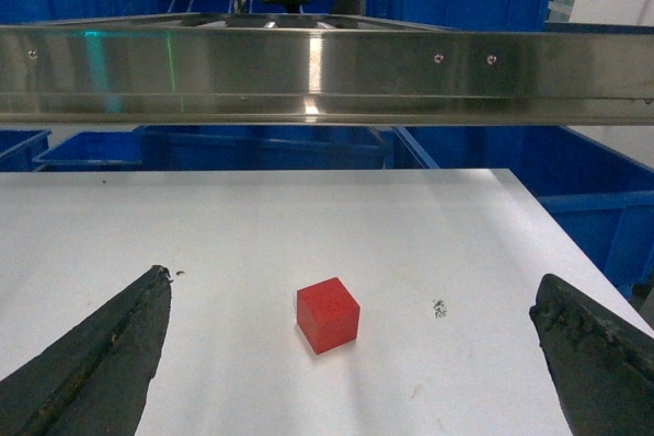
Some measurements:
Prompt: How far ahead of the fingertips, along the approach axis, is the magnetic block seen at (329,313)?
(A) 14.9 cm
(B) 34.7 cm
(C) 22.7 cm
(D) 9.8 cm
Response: A

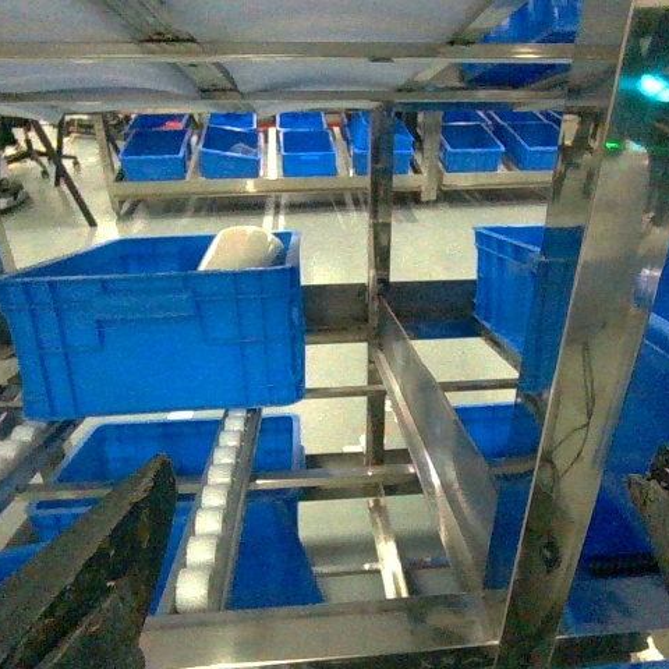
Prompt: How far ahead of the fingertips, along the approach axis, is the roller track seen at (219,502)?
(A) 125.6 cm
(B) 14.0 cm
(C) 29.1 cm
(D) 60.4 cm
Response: C

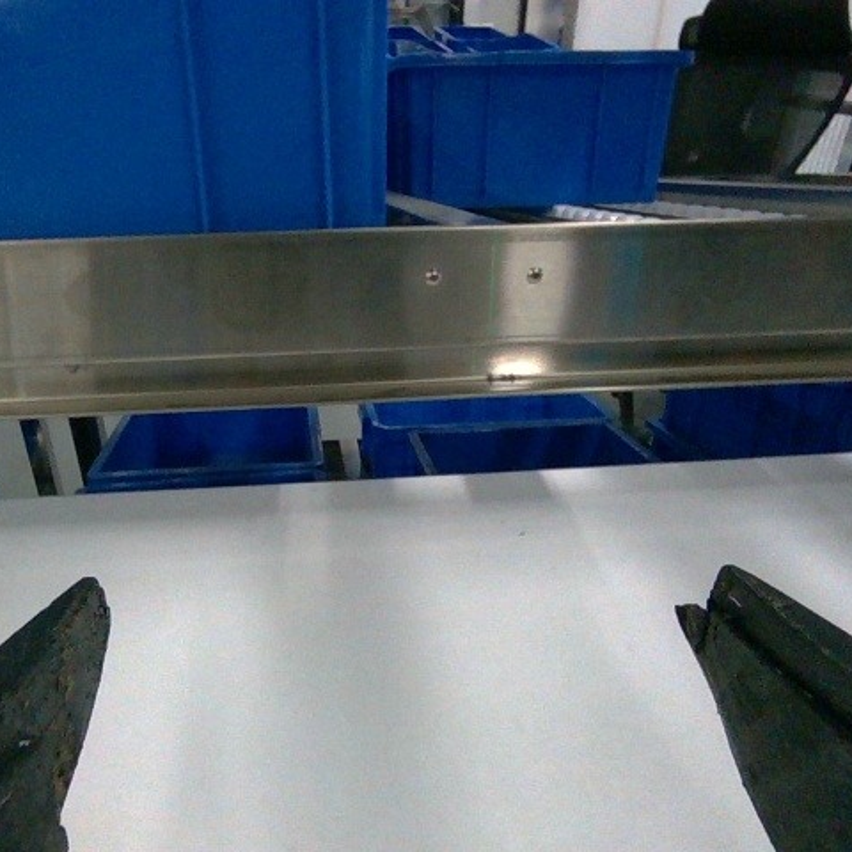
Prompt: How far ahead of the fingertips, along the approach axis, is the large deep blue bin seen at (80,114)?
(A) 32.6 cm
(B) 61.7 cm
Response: A

